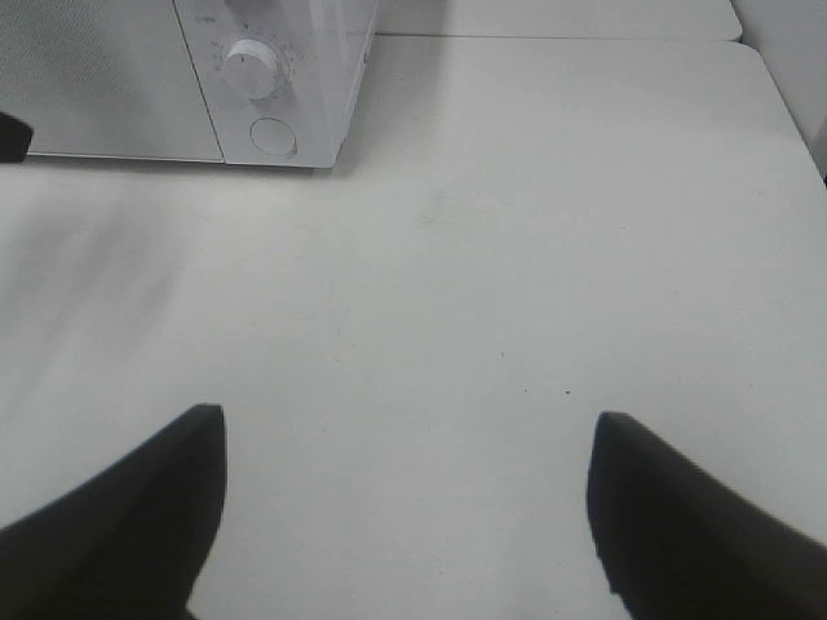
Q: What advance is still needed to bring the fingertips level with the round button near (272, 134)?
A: 41.7 cm forward.
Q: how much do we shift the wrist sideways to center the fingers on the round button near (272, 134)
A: It comes to 10.2 cm left.
